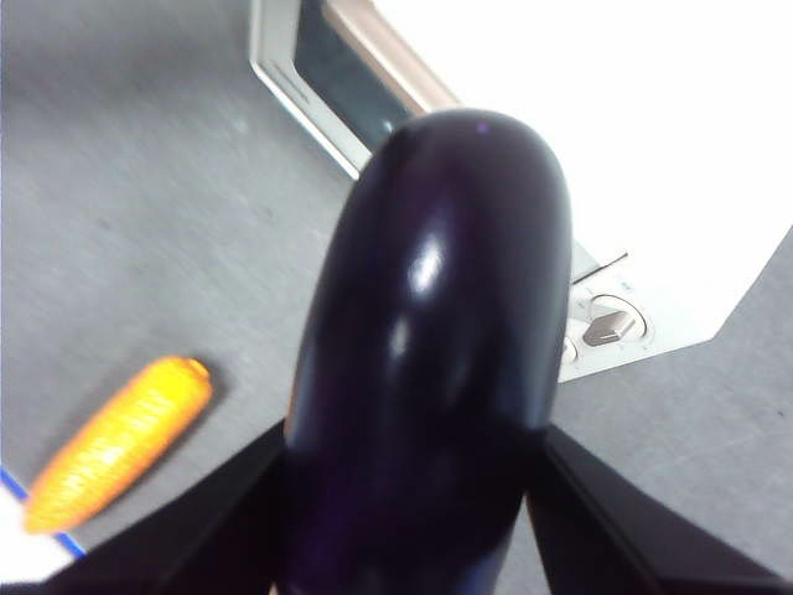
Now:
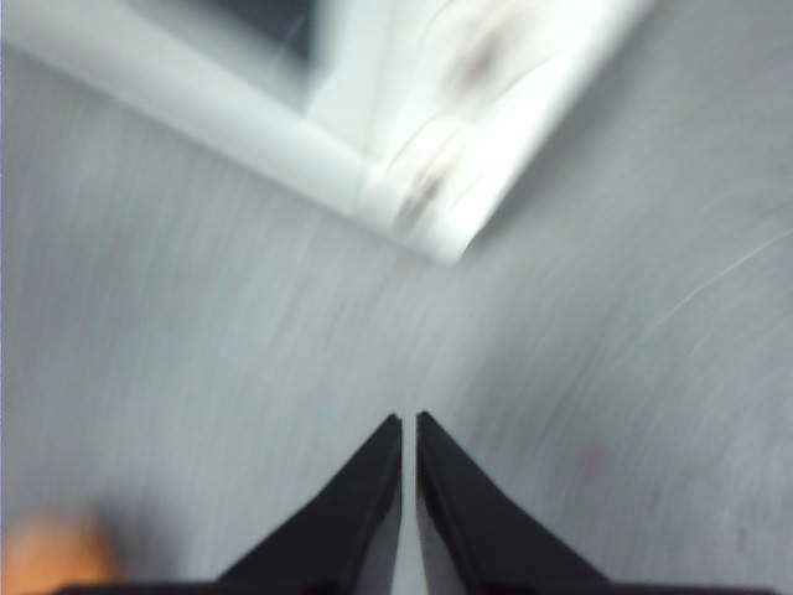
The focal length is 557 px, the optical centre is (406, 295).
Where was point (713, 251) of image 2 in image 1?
[713, 429]
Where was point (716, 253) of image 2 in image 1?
[715, 432]
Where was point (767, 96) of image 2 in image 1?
out of view
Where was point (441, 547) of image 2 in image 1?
on the gripper
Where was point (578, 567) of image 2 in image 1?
on the gripper
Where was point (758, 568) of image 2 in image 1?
out of view
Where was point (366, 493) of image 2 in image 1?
on the gripper
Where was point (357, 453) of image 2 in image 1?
on the gripper
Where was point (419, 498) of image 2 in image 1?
on the gripper
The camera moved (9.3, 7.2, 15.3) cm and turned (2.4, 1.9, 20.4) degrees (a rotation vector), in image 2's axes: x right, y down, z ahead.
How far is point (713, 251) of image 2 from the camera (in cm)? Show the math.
In image 1: (713, 429)
Lens distortion: small
Without the rotation = (713, 429) rotated by (-2.4, -1.9, -20.4) degrees = (723, 339)
Shift in y = 339 - 251 = 88 px
Pixels from centre = 339 - 295 = 44 px
Depth = (focal length * move down - pixels from centre * move ahead) / shift = (557 * 7.2 - 44 * 15.3) / 88 = (4010.4 - 673.2) / 88 = 3337.2 / 88 = 37.9 cm
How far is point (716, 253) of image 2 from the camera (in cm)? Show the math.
In image 1: (715, 432)
Lens distortion: small
Without the rotation = (715, 432) rotated by (-2.4, -1.9, -20.4) degrees = (725, 341)
Shift in y = 341 - 253 = 88 px
Pixels from centre = 341 - 295 = 46 px
Depth = (focal length * move down - pixels from centre * move ahead) / shift = (557 * 7.2 - 46 * 15.3) / 88 = (4010.4 - 703.8) / 88 = 3306.6 / 88 = 37.6 cm
